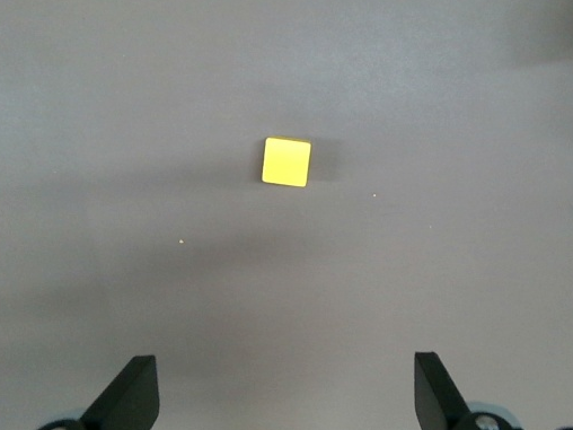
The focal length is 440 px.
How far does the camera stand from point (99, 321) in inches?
23.02

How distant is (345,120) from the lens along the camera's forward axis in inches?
19.99

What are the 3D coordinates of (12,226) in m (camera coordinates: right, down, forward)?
(-0.337, 0.013, 0.559)

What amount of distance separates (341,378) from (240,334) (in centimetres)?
14.8

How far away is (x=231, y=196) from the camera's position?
0.537 m

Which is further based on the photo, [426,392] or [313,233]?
[313,233]

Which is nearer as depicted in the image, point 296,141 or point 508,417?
point 296,141

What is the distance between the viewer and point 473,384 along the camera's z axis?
1.906 feet

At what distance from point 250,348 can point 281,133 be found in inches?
11.14

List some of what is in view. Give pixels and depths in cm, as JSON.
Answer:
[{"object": "block", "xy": [287, 160], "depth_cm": 47.8}]

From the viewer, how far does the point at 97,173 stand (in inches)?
21.16

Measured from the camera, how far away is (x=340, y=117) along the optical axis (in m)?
0.507

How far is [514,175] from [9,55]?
0.608m

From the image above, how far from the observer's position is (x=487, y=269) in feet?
1.775

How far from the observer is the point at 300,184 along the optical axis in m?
0.483

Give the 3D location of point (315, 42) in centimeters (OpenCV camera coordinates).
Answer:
(3.3, -19.6, 48.8)

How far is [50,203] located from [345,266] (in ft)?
1.219

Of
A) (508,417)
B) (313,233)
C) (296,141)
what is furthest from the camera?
(508,417)
